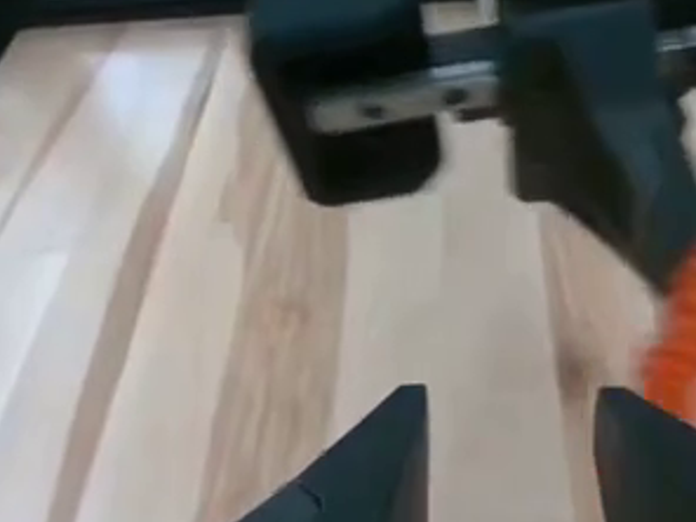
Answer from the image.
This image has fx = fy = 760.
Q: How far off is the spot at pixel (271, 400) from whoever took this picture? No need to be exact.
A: From the look of it, the spot at pixel (271, 400) is 303 millimeters from the camera.
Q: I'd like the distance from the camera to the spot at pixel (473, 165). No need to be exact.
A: The spot at pixel (473, 165) appears at a camera distance of 380 millimeters.
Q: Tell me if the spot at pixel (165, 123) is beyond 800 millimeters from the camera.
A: no
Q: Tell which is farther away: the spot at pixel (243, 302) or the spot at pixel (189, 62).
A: Ranking the spot at pixel (243, 302) and the spot at pixel (189, 62) by depth, the farther comes out as the spot at pixel (189, 62).
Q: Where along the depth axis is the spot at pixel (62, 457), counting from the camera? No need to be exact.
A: Looking through the camera, the spot at pixel (62, 457) is about 300 millimeters away.
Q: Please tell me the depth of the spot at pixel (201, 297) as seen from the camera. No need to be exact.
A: The camera's distance to the spot at pixel (201, 297) comes out to 345 millimeters.
